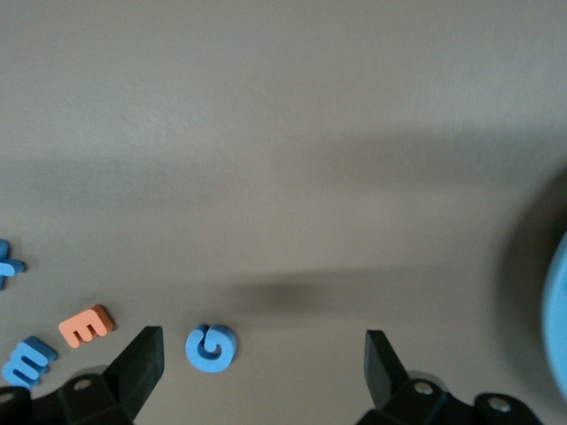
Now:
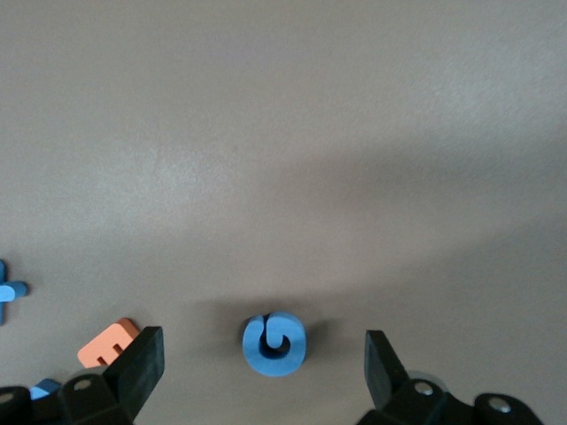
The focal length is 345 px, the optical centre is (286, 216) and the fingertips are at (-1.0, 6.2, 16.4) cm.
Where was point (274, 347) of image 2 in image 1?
[209, 351]
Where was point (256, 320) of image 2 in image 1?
[199, 329]
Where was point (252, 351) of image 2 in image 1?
[192, 350]
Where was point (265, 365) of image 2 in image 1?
[201, 362]
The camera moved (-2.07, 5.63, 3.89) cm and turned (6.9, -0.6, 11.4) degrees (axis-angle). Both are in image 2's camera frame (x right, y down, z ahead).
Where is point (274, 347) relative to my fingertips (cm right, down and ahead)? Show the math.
Same point in image 1: (209, 351)
Lens distortion: small
Without the rotation = (209, 351) rotated by (-6.9, 0.6, -11.4) degrees = (242, 414)
Disparity in y = 414 - 347 = 67 px
Pixels from centre = 414 - 216 = 198 px
Depth = (focal length * move down - pixels from centre * move ahead) / disparity = (345 * 5.63 - 198 * 3.89) / 67 = (1942.35 - 770.22) / 67 = 1172.13 / 67 = 17.5 cm
Right of the camera = (x - centre x) * depth / focal length = (274 - 286) * 17.5 / 345 = -0.6 cm
Down from the camera = (y - centre y) * depth / focal length = (347 - 216) * 17.5 / 345 = 6.6 cm
From the fingertips = (right, down, depth) - fingertips = (-0.6, 6.6, 17.5) - (-1.0, 6.2, 16.4) = (0.4, 0.4, 1.1) cm
Between the fingers? maybe
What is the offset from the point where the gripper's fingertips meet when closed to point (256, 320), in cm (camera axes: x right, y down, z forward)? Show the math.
Same point in image 1: (199, 329)
Lens distortion: small
Without the rotation = (199, 329) rotated by (-6.9, 0.6, -11.4) degrees = (228, 392)
Disparity in y = 392 - 320 = 72 px
Pixels from centre = 392 - 216 = 176 px
Depth = (focal length * move down - pixels from centre * move ahead) / disparity = (345 * 5.63 - 176 * 3.89) / 72 = (1942.35 - 684.64) / 72 = 1257.71 / 72 = 17.5 cm
Right of the camera = (x - centre x) * depth / focal length = (256 - 286) * 17.5 / 345 = -1.5 cm
Down from the camera = (y - centre y) * depth / focal length = (320 - 216) * 17.5 / 345 = 5.3 cm
From the fingertips = (right, down, depth) - fingertips = (-1.5, 5.3, 17.5) - (-1.0, 6.2, 16.4) = (-0.5, -0.9, 1.1) cm
Between the fingers? maybe
